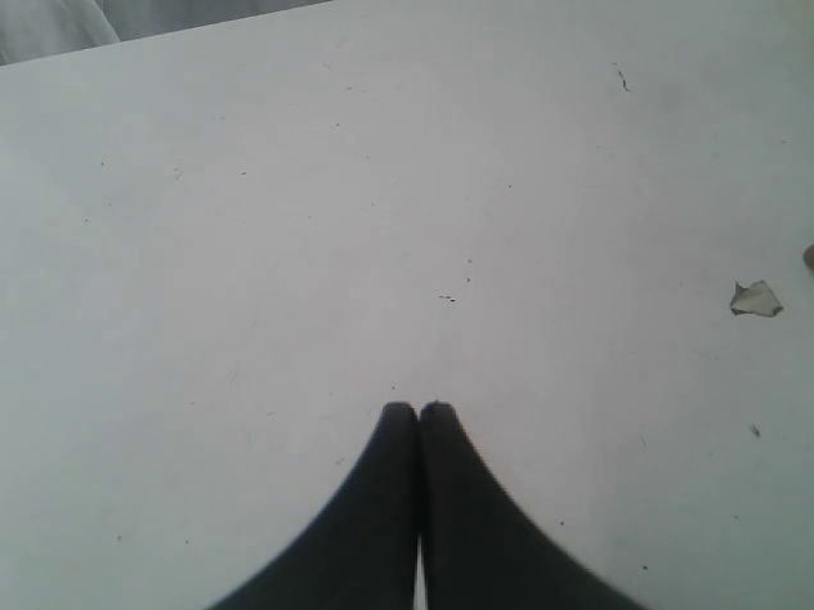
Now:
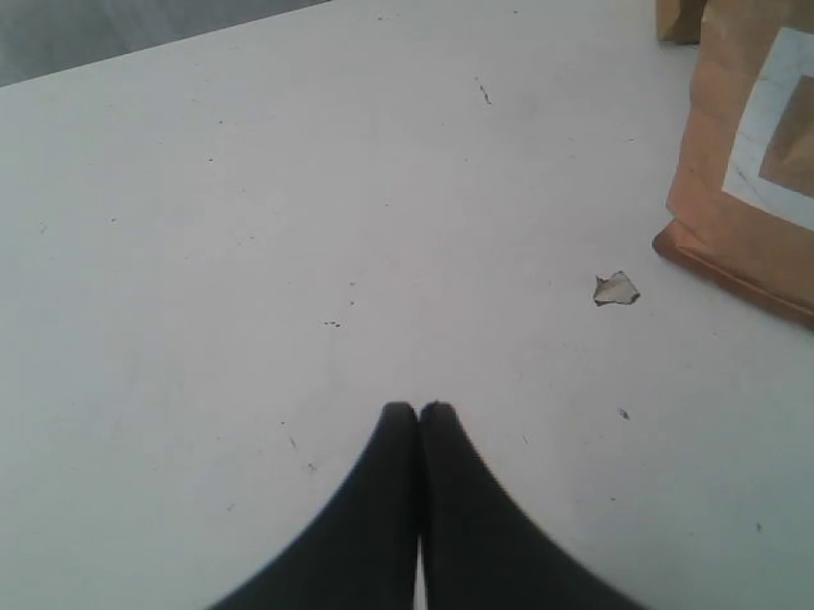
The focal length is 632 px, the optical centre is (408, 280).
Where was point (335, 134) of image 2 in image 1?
[461, 110]
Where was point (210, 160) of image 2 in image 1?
[336, 125]
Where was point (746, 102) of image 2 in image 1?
out of view
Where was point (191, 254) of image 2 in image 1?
[313, 215]
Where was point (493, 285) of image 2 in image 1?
[619, 279]
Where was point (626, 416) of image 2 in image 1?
[758, 433]
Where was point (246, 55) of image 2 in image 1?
[376, 25]
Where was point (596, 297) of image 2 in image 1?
[734, 306]
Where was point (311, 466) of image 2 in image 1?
hidden
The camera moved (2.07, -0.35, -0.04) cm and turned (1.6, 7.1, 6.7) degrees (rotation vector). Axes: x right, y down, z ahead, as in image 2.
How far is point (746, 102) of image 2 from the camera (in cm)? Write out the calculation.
Match in image 1: out of view, so can't triangulate
Estimated depth ≈ 23.9 cm
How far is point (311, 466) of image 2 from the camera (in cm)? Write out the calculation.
Match in image 1: hidden, so can't triangulate
Estimated depth ≈ 27.5 cm
